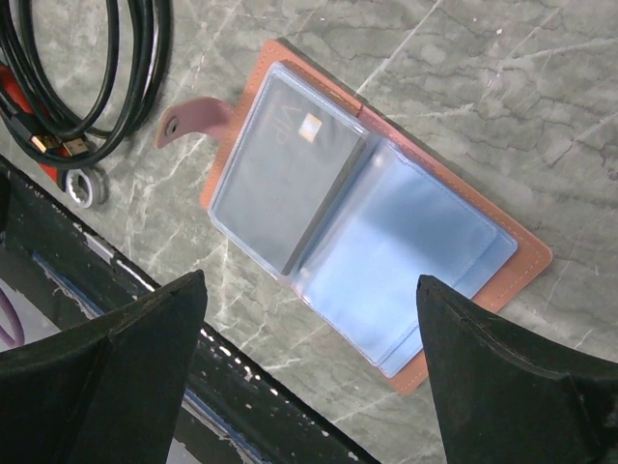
- the brown strap located at x=202, y=115 lateral side: left
- the brown strap located at x=202, y=115 distance along gripper axis (inches): 4.1
